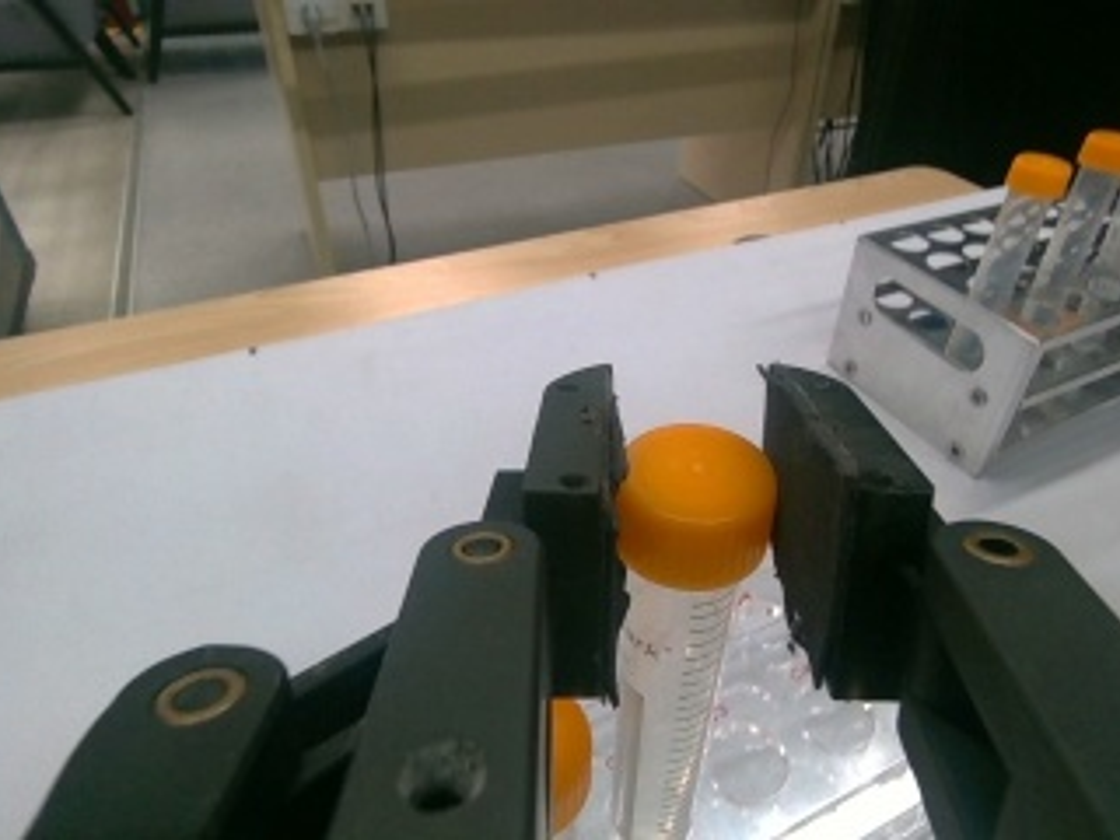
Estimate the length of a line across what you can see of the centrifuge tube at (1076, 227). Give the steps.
True size ≈ 8.8 cm
Opposite edges: (1032, 328), (1118, 133)
Size in pixels = sqrt((1118 - 1032)^2 + (328 - 133)^2) = 213 px
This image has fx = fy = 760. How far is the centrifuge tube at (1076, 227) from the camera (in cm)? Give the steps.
Distance from the camera = focal length * true size / size in pixels = 760 * 8.8 / 213 = 31.4 cm
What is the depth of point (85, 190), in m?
2.29
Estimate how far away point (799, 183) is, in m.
1.85
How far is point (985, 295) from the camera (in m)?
0.32
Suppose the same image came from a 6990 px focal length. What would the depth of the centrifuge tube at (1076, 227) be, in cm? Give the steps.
Distance from the camera = focal length * true size / size in pixels = 6990 * 8.8 / 213 = 288.8 cm
